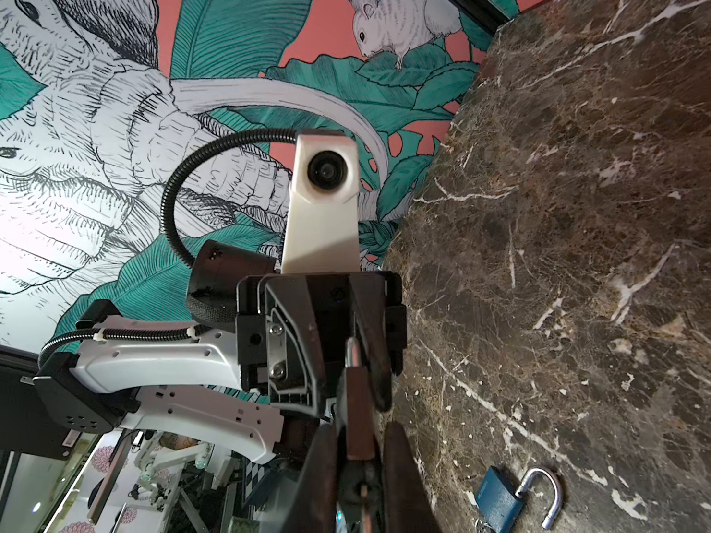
1. What's the left/right, up/down, in/out move that gets the jaws onto the blue padlock?
right 128 mm, down 221 mm, forward 100 mm
